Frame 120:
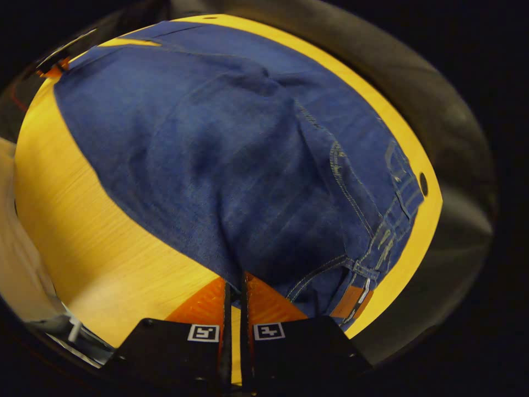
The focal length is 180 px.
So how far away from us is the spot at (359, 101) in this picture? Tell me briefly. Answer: I'd say 21.0 cm.
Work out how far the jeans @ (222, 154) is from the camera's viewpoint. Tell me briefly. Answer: The jeans @ (222, 154) sits about 13.4 cm away.
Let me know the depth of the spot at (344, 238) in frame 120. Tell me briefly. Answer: Close to 14.6 cm.
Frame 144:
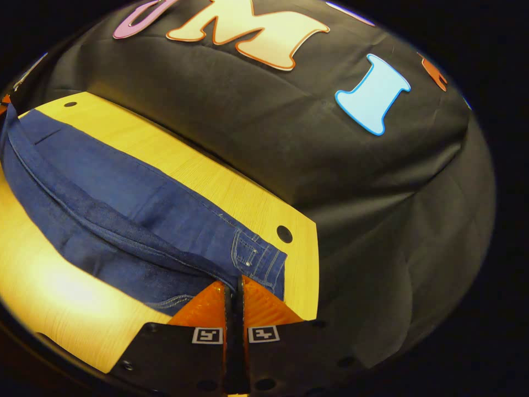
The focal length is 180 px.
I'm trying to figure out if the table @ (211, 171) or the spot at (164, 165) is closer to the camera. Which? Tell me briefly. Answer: I'd say the spot at (164, 165).
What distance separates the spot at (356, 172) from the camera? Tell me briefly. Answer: Depth: 40.9 cm.
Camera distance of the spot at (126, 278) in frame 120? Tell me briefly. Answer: Roughly 10.8 cm.
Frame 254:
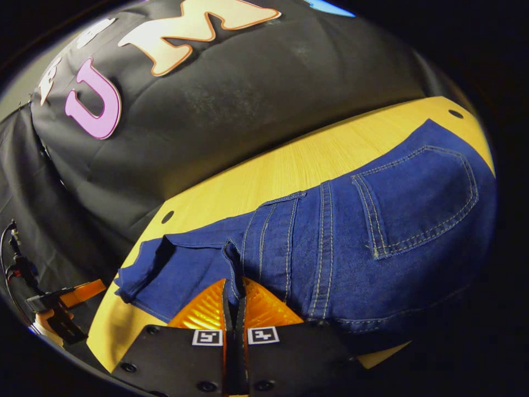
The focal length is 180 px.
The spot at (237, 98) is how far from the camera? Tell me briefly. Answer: Roughly 35.1 cm from the viewpoint.
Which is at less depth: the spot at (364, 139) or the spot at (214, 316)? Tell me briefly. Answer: I'd say the spot at (214, 316).
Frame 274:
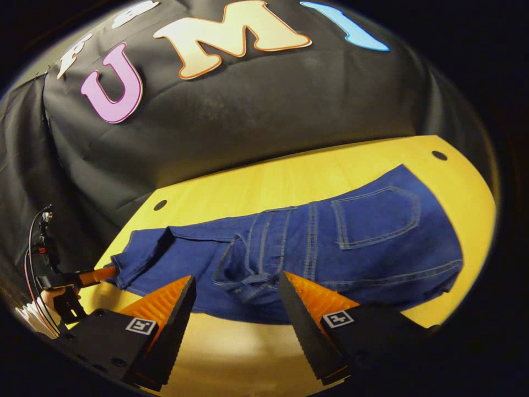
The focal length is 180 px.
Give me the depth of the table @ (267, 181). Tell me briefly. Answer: 44.0 cm or so.
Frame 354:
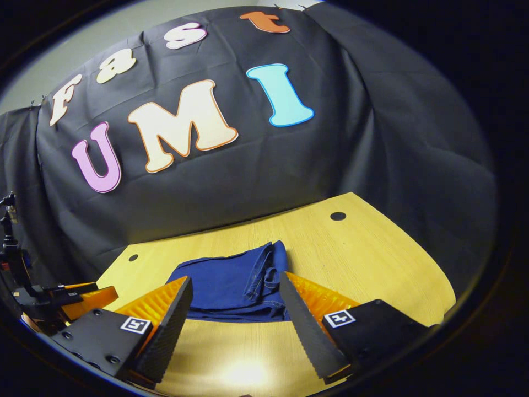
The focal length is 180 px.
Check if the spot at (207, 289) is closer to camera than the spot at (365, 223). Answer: Yes
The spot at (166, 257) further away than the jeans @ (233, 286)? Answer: Yes
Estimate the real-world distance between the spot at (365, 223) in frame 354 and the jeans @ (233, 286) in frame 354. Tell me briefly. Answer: Looks like 44.8 cm.
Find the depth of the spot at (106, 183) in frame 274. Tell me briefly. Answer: That's 55.8 cm.
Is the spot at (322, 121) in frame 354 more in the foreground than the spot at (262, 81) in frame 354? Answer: No
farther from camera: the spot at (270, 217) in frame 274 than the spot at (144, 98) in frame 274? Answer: No
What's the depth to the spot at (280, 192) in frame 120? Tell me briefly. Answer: Somewhere near 14.1 cm.
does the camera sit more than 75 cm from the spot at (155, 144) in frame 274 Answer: No
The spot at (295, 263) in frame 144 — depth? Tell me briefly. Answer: It's 38.3 cm away.
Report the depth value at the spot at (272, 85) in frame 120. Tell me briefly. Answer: 15.5 cm, roughly.
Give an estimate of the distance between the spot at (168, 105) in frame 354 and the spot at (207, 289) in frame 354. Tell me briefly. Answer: 68.2 cm
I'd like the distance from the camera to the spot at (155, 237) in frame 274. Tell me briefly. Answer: 34.5 cm, roughly.
